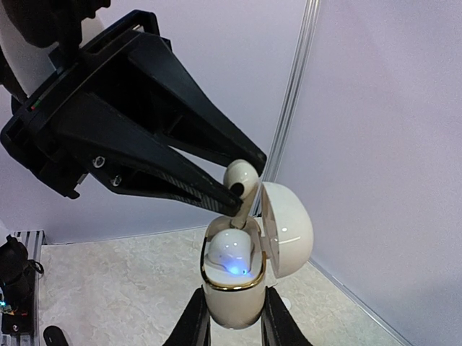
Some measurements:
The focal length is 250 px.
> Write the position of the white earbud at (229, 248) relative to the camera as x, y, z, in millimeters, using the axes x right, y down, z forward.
[-1, 24, 74]
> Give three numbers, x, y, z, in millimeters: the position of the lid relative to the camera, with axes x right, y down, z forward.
[17, 21, 72]
